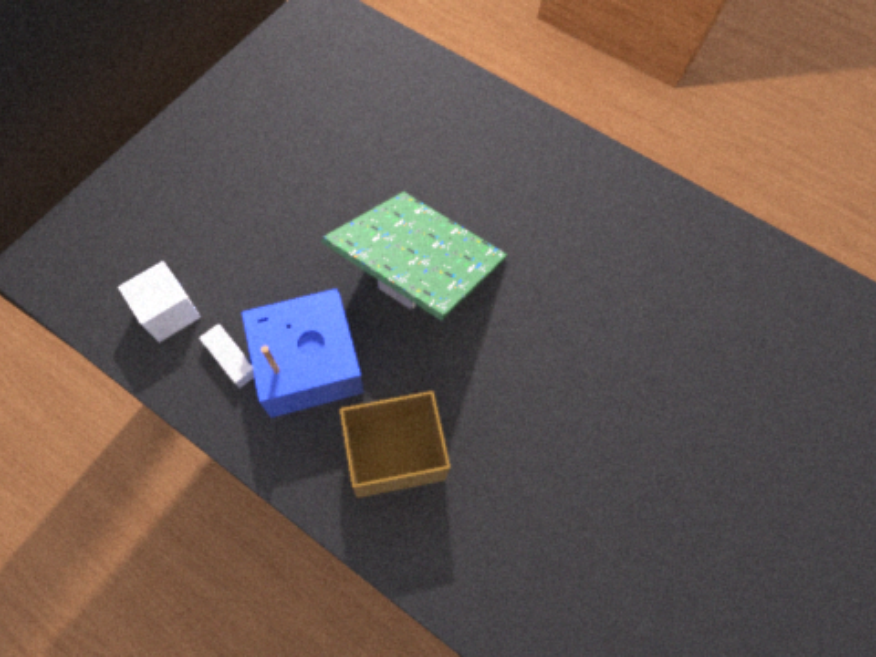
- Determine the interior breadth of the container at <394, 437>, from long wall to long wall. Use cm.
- Around 8 centimetres.
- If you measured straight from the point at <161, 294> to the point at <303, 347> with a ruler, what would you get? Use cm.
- Around 18 centimetres.
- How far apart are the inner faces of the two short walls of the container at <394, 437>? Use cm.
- Around 10 centimetres.
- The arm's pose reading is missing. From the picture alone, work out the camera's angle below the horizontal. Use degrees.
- Around 67 degrees.
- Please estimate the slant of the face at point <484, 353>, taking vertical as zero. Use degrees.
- Around 90 degrees.
